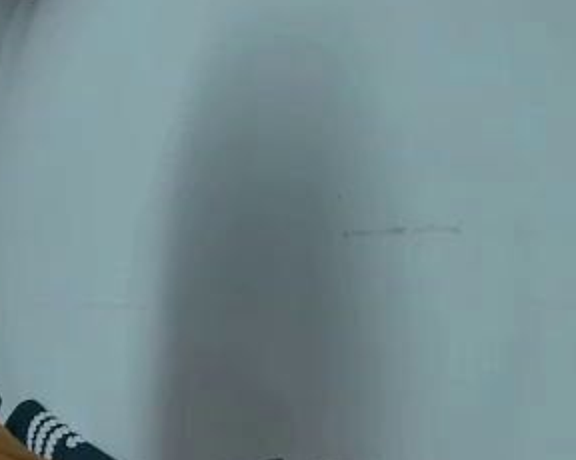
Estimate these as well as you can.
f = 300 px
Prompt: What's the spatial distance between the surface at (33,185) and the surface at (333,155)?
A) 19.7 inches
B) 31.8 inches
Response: B

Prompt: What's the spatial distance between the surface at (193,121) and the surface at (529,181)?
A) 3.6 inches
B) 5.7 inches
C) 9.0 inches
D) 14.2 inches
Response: D

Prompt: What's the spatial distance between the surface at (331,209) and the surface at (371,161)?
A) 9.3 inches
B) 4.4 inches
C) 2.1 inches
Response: C

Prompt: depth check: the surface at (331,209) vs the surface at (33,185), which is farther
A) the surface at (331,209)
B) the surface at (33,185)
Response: B

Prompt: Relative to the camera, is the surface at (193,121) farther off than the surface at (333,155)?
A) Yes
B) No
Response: A

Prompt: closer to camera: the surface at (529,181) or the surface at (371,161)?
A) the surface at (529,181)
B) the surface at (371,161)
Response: A

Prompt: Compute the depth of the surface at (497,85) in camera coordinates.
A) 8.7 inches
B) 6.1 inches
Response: A

